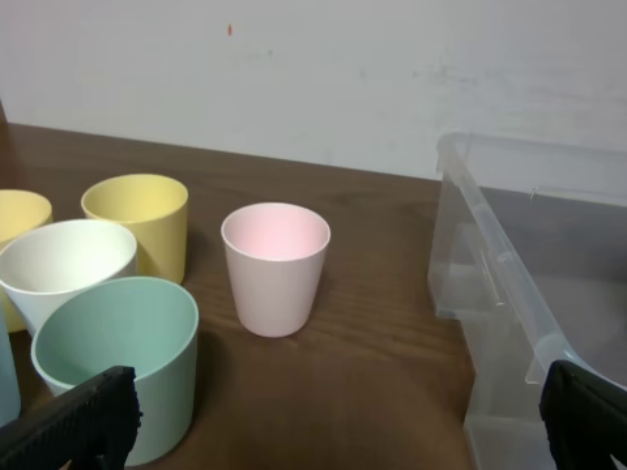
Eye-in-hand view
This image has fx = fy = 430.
1. If this photo were flipped upside down, would the green cup at column 124, row 324 appear below the white cup at column 75, row 253?
no
2. Starting from the centre of the picture, which direction leads toward the container at column 559, row 214, right or left?
right
3. If the white cup at column 75, row 253 slides left in the image, does the sideways gap between it and the pink cup at column 274, row 234 get smaller?
no
4. If the image were flipped vertically, which would be further left, the white cup at column 75, row 253 or the pink cup at column 274, row 234?
the white cup
